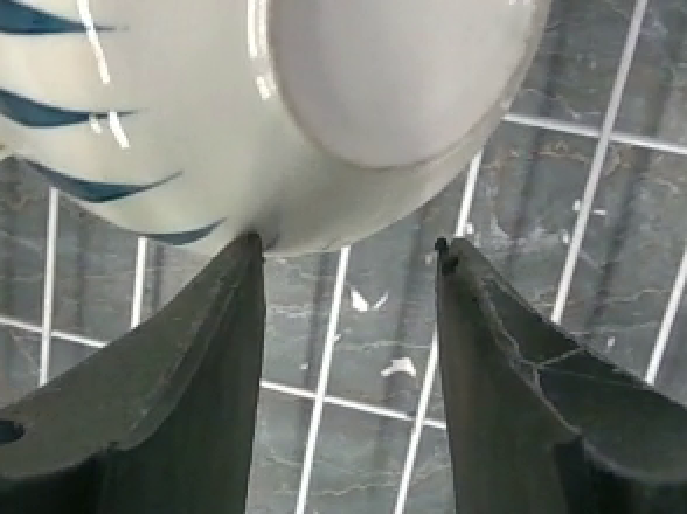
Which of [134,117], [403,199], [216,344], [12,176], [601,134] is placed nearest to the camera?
[216,344]

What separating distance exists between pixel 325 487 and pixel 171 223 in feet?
0.62

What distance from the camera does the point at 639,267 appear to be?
0.26 metres

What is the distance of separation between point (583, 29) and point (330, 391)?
5.42 inches

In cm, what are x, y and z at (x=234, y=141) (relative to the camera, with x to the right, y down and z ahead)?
(-1.5, -1.7, 13.0)

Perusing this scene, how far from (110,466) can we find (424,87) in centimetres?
8.9

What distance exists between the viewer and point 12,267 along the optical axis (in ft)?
1.01

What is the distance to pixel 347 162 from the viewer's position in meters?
0.14

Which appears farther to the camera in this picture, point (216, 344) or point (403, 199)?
point (403, 199)

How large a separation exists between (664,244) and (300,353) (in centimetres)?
11.6

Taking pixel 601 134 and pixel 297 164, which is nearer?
pixel 297 164

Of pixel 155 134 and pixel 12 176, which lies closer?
pixel 155 134

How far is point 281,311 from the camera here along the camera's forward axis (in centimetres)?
29.0

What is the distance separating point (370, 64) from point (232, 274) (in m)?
0.04

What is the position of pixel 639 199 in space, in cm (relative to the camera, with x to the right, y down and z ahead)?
(8.2, -1.6, 25.0)

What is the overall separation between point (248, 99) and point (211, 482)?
0.176ft

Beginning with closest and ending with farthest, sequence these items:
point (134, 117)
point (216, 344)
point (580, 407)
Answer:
point (580, 407) → point (216, 344) → point (134, 117)

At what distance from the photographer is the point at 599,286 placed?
26.3 centimetres

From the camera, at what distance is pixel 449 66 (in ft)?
0.46

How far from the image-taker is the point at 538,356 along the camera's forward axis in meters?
0.10

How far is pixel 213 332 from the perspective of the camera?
10.5cm

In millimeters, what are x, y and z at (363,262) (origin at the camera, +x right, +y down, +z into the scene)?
(6, 1, 277)

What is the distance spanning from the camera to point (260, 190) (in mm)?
137
